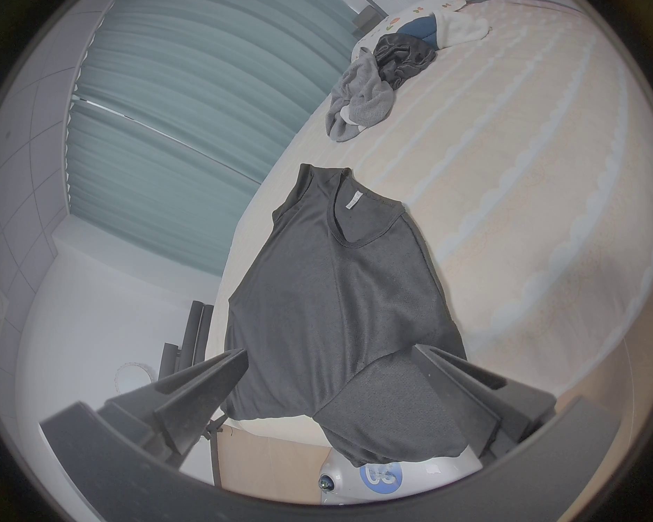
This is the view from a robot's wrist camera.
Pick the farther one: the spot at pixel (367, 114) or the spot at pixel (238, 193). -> Of the two, the spot at pixel (367, 114) and the spot at pixel (238, 193), the farther is the spot at pixel (238, 193).
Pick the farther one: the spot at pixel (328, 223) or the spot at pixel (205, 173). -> Of the two, the spot at pixel (328, 223) and the spot at pixel (205, 173), the farther is the spot at pixel (205, 173).
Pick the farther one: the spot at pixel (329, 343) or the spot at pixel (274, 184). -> Of the two, the spot at pixel (329, 343) and the spot at pixel (274, 184), the farther is the spot at pixel (274, 184).
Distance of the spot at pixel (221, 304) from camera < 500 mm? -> no
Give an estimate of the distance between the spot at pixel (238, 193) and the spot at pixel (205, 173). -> The Euclidean distance from the spot at pixel (238, 193) to the spot at pixel (205, 173) measures 383 mm.
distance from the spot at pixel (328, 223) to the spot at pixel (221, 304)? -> The 3D distance between the spot at pixel (328, 223) and the spot at pixel (221, 304) comes to 802 mm.
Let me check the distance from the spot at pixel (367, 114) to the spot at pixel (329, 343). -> The distance from the spot at pixel (367, 114) to the spot at pixel (329, 343) is 411 mm.
